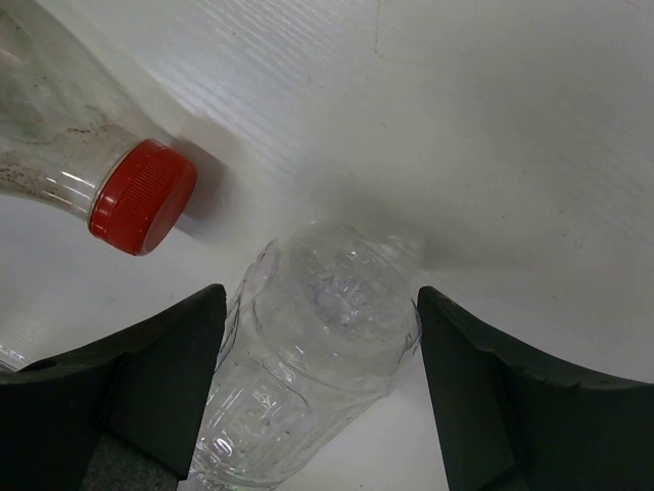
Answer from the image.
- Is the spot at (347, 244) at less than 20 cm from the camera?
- Yes.
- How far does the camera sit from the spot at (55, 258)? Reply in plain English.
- The spot at (55, 258) sits about 19.5 cm away.
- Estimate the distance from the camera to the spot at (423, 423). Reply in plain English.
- The spot at (423, 423) sits about 20.4 cm away.
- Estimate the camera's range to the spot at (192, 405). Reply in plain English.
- The depth is 11.5 cm.
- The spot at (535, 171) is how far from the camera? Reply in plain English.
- Somewhere near 13.2 cm.
